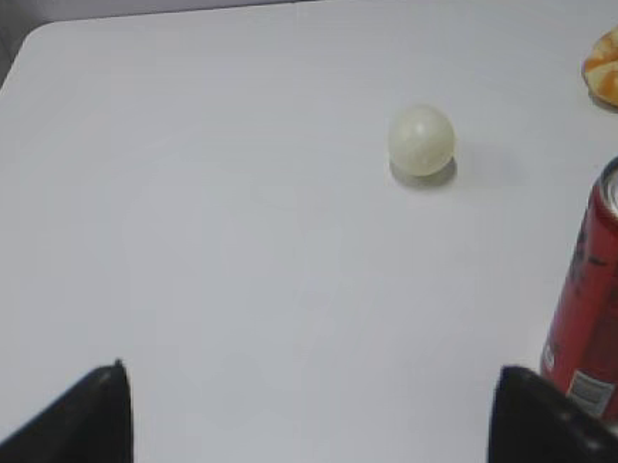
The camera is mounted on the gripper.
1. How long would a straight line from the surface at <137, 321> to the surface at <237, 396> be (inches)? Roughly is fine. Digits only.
3
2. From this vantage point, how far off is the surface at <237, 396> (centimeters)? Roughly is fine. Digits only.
40
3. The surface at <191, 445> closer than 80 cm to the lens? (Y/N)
Y
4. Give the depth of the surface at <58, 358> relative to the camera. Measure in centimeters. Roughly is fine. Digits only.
42
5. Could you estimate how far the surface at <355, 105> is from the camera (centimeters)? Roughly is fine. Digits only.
57
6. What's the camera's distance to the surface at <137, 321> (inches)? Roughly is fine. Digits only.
17
